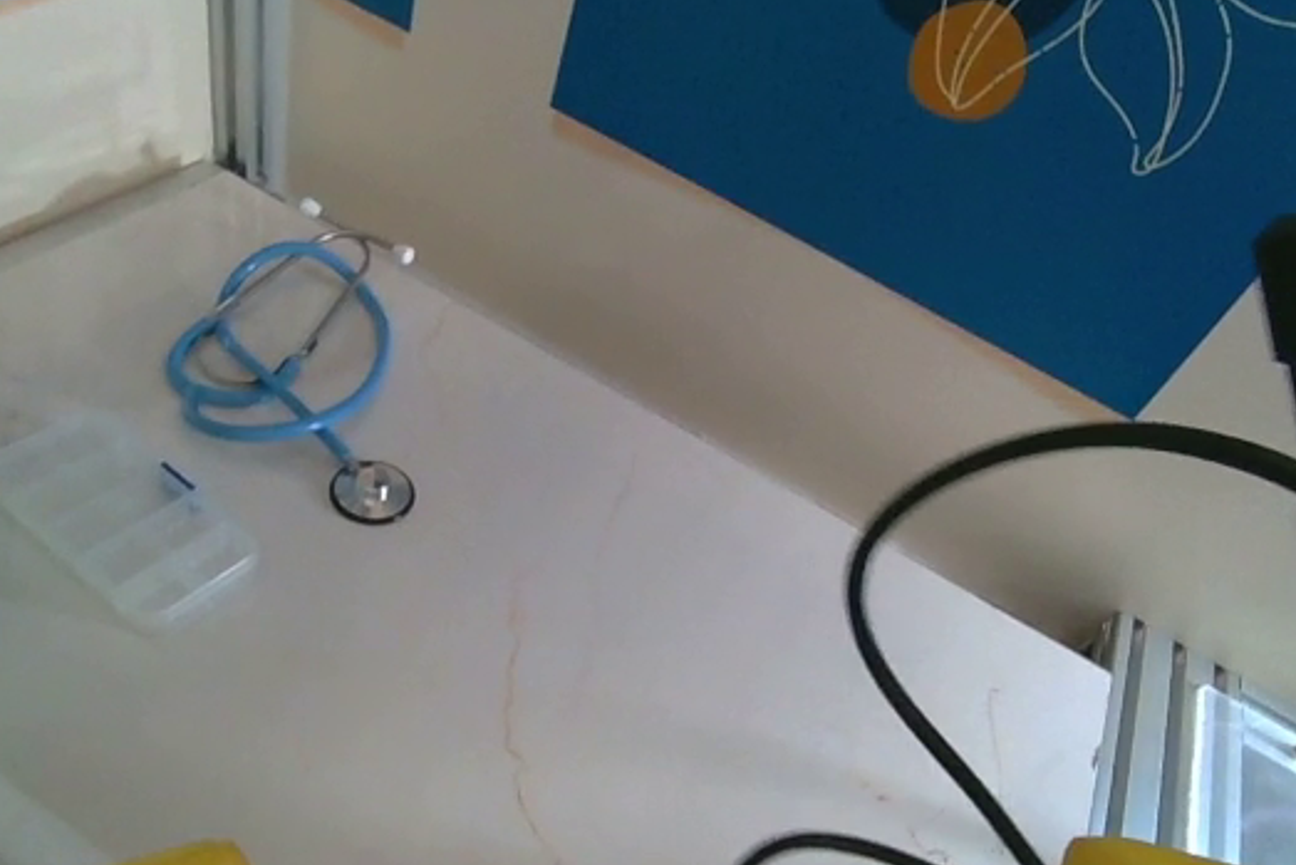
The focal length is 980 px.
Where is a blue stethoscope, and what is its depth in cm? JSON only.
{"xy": [370, 491], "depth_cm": 53.6}
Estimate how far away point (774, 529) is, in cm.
61.4
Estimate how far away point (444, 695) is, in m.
0.472
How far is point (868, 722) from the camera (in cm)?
53.5
